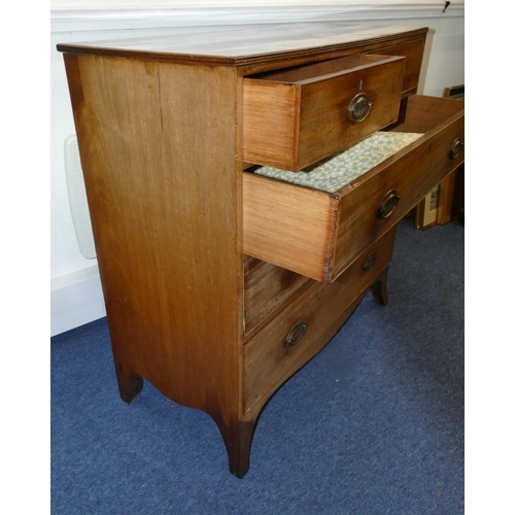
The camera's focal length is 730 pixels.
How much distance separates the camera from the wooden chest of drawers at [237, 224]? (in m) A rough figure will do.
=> 2.04 metres.
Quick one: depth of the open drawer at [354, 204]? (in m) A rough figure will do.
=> 1.95 metres.
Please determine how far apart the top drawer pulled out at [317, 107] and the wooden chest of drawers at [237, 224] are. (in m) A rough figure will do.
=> 0.40 metres.
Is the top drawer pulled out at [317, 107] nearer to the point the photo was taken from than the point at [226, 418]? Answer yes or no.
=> Yes.
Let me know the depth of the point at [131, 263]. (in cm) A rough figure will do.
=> 243 centimetres.
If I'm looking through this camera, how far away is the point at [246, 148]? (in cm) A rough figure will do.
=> 193 centimetres.
